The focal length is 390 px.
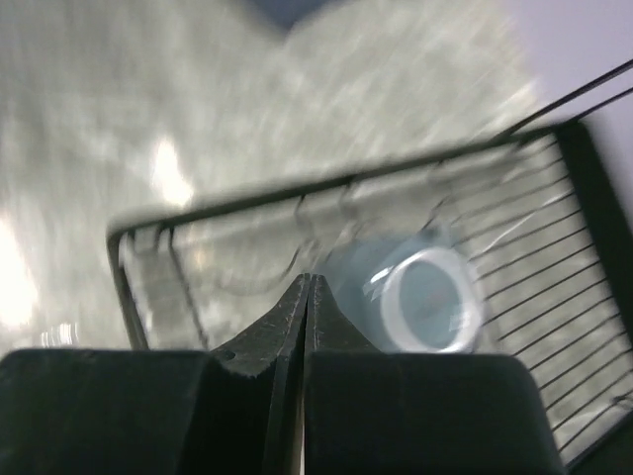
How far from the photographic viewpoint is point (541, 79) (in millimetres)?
434

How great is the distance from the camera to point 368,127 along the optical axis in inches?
13.69

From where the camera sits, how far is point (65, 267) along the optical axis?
245 millimetres

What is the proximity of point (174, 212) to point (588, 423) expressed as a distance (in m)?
0.42

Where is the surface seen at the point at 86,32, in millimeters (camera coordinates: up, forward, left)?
(147, 278, 172)

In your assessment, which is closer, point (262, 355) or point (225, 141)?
point (262, 355)

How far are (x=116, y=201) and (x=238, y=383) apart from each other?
26.0cm

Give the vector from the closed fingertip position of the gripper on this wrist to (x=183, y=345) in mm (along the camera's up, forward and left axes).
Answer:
(-56, 111, 89)

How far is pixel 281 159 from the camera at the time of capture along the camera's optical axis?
12.28 inches

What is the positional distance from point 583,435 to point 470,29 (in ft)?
1.39

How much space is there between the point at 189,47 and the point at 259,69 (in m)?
0.06

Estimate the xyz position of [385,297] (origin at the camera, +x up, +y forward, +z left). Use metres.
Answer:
(-0.027, 0.169, -0.026)

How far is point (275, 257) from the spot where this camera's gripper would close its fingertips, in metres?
0.15

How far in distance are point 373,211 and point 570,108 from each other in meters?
0.27

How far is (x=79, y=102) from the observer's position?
26.7cm

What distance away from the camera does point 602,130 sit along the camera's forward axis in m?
0.40

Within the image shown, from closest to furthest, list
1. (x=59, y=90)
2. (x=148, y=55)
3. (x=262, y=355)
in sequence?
(x=262, y=355) < (x=59, y=90) < (x=148, y=55)

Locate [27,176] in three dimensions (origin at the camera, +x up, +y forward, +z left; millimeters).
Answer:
(38, 247, 191)

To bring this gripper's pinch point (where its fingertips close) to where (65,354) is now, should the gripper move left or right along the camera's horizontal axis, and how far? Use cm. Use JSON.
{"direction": "left", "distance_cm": 1.7}

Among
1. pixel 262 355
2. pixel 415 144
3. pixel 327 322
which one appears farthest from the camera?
pixel 415 144

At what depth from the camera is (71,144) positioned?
10.25 inches

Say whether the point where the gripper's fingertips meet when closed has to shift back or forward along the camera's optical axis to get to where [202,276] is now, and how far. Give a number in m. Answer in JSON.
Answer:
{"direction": "forward", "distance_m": 0.124}

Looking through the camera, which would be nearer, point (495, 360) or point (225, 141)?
point (495, 360)

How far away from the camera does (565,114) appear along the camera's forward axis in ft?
1.39

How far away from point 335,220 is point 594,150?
251 mm

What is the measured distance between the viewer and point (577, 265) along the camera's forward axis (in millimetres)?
402
